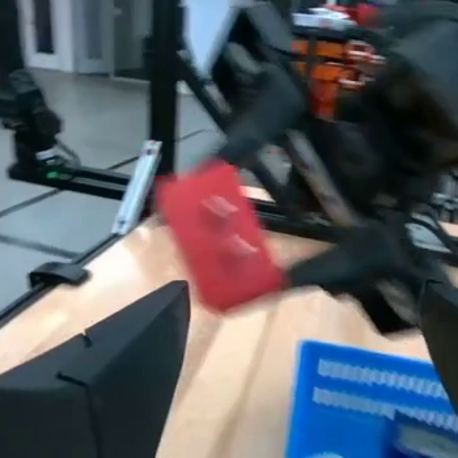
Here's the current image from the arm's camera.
Aligning the TCP with the red block seen at (221, 236) requires a shift to the left.
Measured along the approach axis, the fingertips are short of the red block seen at (221, 236) by 4 centimeters.
